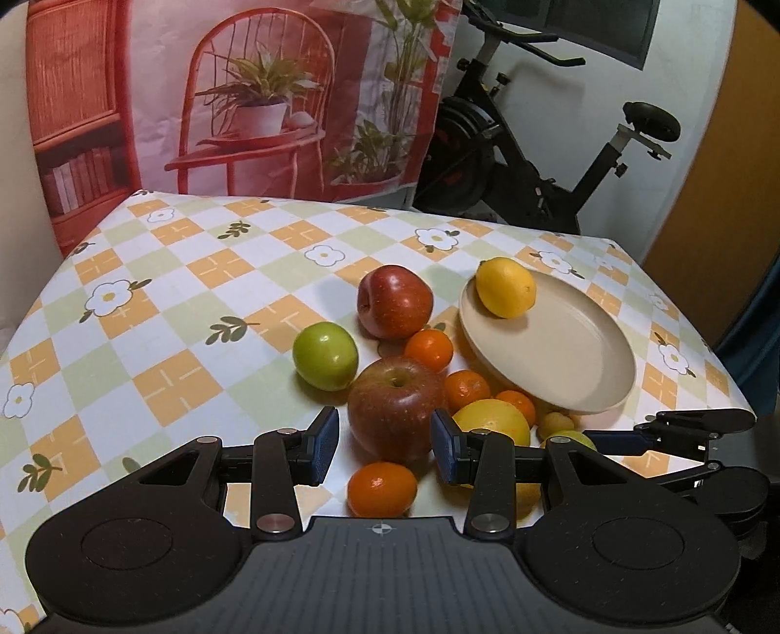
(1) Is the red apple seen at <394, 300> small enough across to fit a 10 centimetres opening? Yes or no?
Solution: Yes.
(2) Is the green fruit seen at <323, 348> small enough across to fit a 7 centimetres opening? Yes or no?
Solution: Yes.
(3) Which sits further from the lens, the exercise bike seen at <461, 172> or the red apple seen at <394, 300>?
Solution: The exercise bike.
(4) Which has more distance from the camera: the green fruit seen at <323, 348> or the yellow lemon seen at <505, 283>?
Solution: The yellow lemon.
